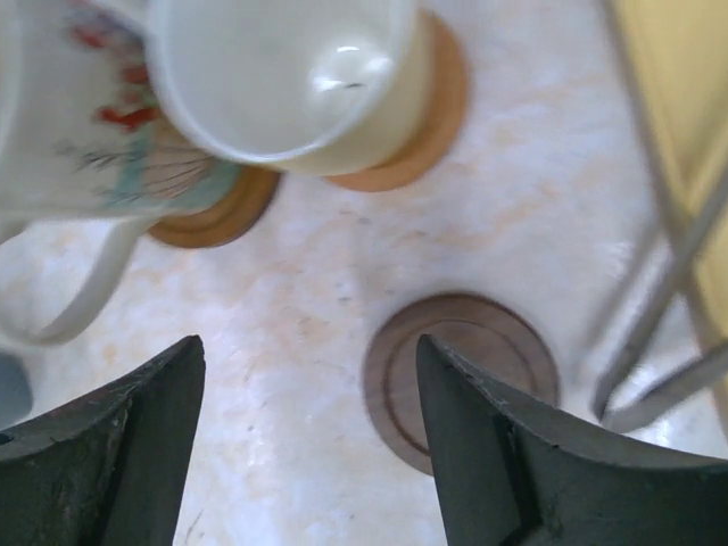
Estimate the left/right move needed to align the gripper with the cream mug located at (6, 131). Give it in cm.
left by 8.0 cm

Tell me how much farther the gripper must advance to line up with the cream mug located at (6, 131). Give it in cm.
approx. 3.2 cm

